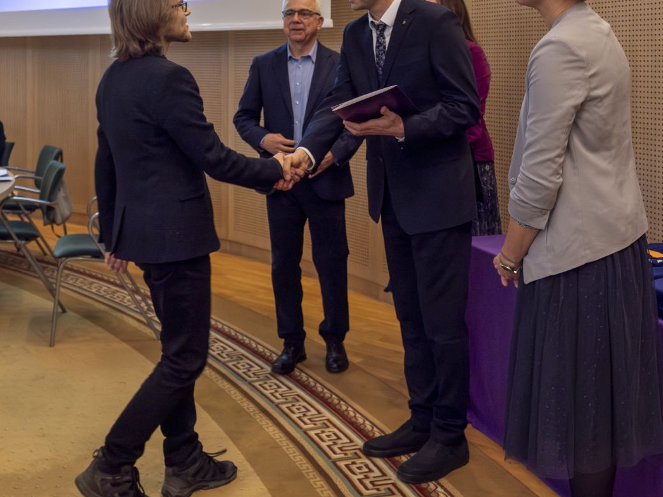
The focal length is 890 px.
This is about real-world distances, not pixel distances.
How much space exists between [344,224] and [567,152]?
2.02 m

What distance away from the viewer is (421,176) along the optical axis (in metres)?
2.89

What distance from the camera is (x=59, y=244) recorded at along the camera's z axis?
188 inches

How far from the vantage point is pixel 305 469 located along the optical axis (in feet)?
10.2

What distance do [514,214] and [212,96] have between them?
5.31 metres

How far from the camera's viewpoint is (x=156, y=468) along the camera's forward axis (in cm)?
315

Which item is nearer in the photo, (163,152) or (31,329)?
(163,152)

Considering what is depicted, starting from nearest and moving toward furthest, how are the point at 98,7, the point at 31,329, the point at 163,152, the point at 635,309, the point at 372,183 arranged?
the point at 635,309
the point at 163,152
the point at 372,183
the point at 31,329
the point at 98,7

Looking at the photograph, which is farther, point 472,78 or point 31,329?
point 31,329

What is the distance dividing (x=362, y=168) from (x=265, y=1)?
1.38 metres

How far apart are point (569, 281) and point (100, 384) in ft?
8.45

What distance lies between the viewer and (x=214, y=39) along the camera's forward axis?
7057 mm

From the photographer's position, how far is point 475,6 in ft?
16.2

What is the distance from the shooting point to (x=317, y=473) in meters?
3.08

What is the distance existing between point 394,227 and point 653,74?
51.7 inches

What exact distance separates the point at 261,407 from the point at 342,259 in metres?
0.79

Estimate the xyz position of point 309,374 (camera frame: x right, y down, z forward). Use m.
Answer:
(-0.10, 0.59, 4.15)

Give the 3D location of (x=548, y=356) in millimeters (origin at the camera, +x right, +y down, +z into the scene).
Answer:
(527, 262, 2138)

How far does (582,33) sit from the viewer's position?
205 centimetres

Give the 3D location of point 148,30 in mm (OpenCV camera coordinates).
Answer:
(-528, -628, 2559)

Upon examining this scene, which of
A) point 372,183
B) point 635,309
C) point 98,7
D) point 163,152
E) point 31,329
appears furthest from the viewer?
point 98,7

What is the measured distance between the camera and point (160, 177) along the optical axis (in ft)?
8.52
